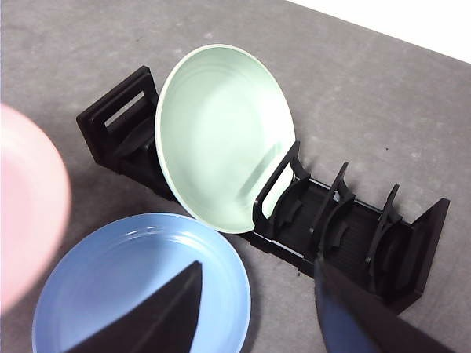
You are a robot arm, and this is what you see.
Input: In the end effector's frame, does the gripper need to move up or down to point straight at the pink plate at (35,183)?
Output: Move the gripper down.
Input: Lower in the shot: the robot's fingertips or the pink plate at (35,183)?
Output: The robot's fingertips are lower in the shot.
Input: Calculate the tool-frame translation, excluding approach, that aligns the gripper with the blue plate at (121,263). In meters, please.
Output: Shift 0.146 m left and 0.141 m down.
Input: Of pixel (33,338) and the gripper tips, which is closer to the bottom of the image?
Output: Pixel (33,338) is closer to the bottom edge than the gripper tips.
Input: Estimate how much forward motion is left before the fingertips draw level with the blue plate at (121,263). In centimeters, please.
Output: Roughly 22.1 cm ahead of the tips.
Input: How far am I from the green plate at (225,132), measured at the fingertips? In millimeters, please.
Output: Approximately 300 mm.
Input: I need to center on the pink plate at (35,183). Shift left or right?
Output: The pink plate at (35,183)? left.
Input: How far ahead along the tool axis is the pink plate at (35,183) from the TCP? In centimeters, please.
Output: 16.9 cm or so.
